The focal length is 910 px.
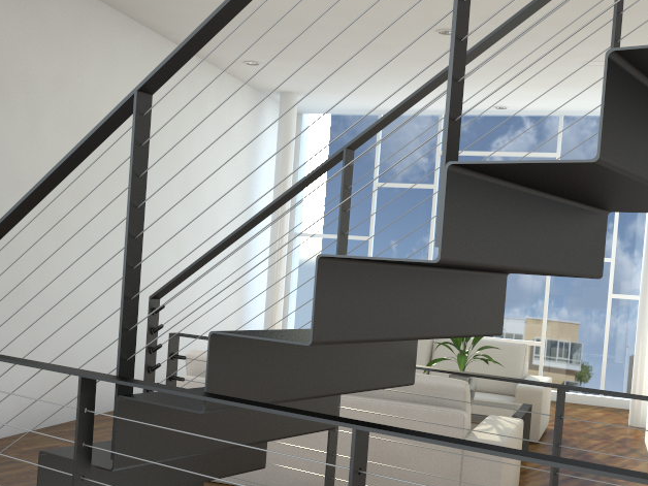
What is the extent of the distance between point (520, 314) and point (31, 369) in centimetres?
464

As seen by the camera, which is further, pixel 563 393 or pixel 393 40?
pixel 393 40

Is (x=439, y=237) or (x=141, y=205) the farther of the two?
(x=141, y=205)

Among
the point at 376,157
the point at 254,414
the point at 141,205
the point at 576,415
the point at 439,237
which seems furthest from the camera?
the point at 376,157

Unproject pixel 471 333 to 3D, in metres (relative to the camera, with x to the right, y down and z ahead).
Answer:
(0.36, 0.23, 2.29)

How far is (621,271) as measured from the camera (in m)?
7.82

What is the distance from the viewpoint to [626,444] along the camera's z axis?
19.4 feet

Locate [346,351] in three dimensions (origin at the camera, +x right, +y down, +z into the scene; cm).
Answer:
(5, 27, 227)

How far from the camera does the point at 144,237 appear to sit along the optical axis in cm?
586

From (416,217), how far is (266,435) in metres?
6.03

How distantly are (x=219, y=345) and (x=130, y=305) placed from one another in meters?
0.26

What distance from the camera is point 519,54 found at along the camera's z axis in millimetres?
5955

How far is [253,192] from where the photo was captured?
7657mm

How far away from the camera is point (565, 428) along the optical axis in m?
6.36

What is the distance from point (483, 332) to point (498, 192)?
0.68 m

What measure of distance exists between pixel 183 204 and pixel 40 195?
4.22 meters

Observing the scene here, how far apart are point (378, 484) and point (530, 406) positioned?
1.77 meters

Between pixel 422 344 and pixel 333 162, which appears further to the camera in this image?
pixel 422 344

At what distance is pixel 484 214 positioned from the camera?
1.71 metres

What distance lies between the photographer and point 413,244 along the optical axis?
8.31 meters

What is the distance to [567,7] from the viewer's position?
16.2 feet

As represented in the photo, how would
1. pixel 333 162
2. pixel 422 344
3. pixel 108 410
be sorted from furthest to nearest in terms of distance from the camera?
pixel 422 344, pixel 108 410, pixel 333 162

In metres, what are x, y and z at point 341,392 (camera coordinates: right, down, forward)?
(0.04, 0.37, 2.26)
